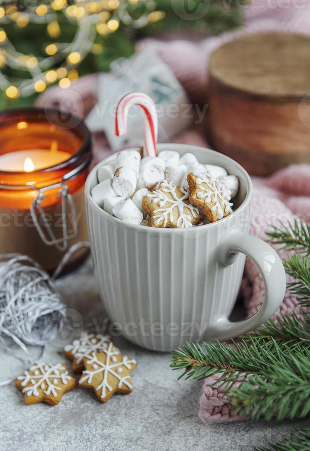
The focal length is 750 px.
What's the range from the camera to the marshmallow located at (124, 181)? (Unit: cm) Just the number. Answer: 45.4
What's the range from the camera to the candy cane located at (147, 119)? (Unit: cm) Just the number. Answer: 49.7
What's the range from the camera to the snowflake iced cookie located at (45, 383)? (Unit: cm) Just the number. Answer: 46.7
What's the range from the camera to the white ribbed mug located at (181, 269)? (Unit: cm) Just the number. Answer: 44.6
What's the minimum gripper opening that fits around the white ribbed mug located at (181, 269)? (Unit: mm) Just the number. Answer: 122
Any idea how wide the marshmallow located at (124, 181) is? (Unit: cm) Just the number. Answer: 1.5
